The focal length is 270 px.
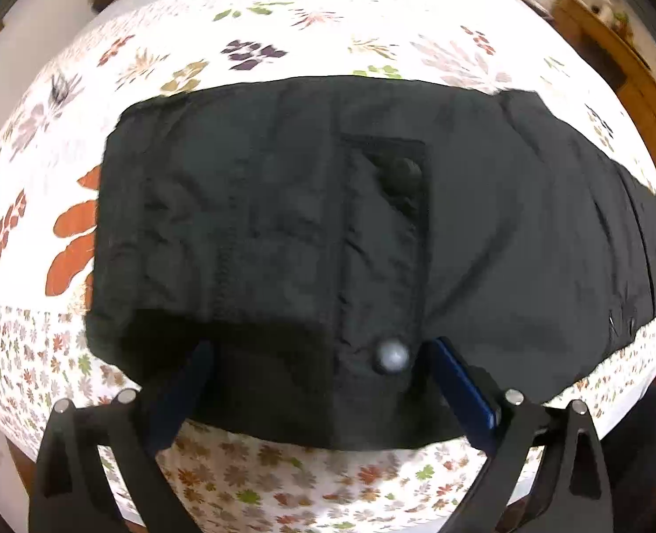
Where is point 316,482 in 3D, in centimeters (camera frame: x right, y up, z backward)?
(-0.5, -11.7, -11.3)

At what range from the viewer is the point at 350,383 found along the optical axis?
106 mm

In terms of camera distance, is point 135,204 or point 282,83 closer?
point 135,204

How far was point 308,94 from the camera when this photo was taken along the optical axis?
0.125 metres

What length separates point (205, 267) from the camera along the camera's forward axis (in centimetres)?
10.7

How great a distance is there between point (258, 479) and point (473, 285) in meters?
0.149

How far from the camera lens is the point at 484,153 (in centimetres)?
12.4

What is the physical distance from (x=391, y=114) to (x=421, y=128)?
17 millimetres

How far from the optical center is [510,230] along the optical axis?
0.388 ft

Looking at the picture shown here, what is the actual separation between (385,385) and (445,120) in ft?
0.463

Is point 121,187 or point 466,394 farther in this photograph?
point 121,187

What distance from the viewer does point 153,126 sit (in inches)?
4.40

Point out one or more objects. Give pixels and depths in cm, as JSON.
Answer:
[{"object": "black pants", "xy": [319, 242], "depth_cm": 11.2}]

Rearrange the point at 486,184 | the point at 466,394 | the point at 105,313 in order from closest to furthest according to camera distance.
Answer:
1. the point at 466,394
2. the point at 105,313
3. the point at 486,184

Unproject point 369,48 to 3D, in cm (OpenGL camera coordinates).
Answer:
(4.9, 24.7, -23.2)

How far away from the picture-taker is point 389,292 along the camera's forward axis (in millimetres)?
112

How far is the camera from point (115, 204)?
0.104 m

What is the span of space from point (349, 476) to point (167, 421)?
10.5 centimetres
